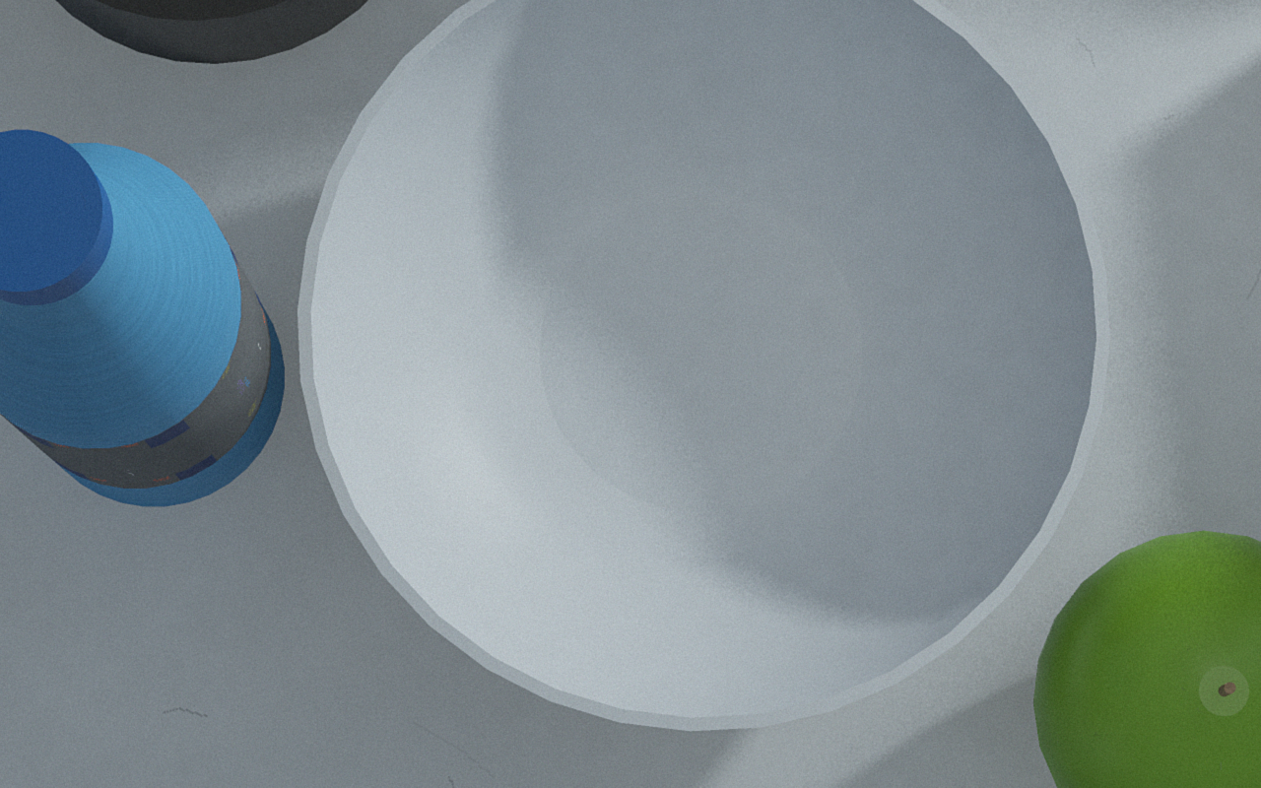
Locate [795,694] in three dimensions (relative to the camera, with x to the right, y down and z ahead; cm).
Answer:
(3.7, 6.7, 100.3)

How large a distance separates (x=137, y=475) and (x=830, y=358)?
0.553 ft

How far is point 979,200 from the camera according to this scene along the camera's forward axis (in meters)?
1.036

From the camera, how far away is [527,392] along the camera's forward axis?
41.27 inches

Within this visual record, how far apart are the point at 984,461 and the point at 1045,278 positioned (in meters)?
0.044

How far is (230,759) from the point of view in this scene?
104.2 centimetres

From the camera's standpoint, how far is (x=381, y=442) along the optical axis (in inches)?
40.31

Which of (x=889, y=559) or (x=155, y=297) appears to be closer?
(x=155, y=297)

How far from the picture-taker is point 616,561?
3.412 feet

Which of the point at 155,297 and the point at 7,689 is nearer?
the point at 155,297

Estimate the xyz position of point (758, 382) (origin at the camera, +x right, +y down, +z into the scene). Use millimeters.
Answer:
(30, -3, 1049)

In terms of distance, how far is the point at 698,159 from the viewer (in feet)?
3.461

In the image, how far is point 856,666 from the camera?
1007 mm

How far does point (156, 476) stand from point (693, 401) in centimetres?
13.2

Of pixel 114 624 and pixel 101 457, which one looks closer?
pixel 101 457

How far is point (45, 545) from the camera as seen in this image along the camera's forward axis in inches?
41.28

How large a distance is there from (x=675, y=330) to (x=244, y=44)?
0.392 ft
